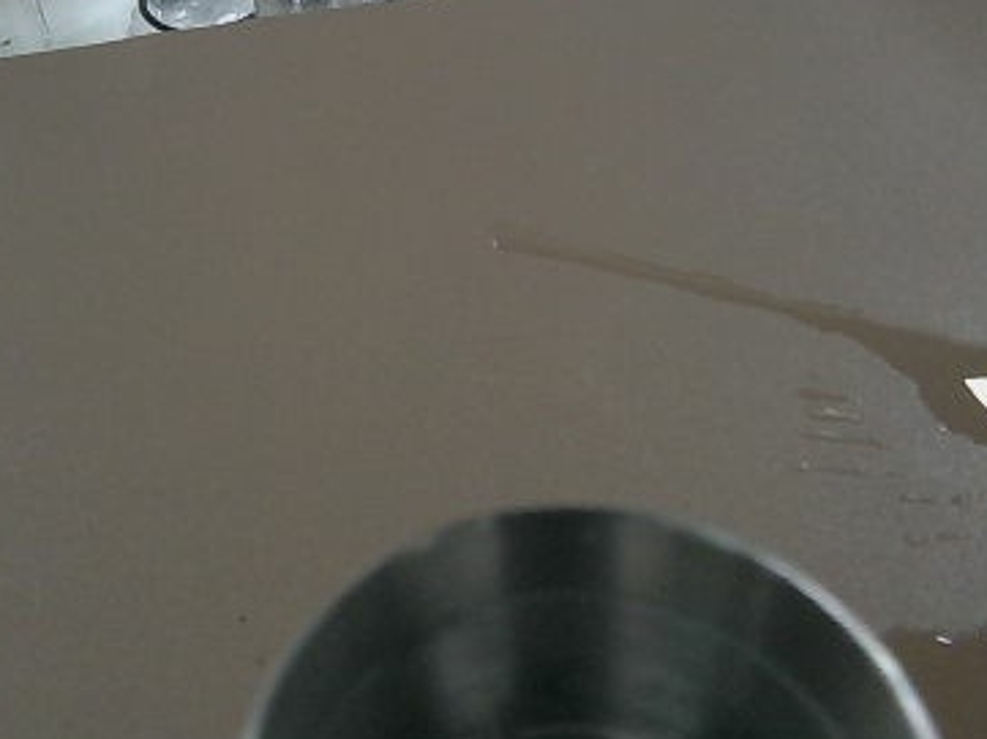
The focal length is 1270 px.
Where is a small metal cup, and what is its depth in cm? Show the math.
Pixel: (587, 707)
Opposite edges: (268, 696), (920, 696)
Size in pixels = 920 - 268 = 652 px
True size ≈ 9.4 cm
Distance = focal length * true size / size in pixels = 1270 * 9.4 / 652 = 18.3 cm
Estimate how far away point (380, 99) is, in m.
0.37
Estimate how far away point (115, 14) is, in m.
0.66
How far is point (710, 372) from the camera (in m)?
0.27
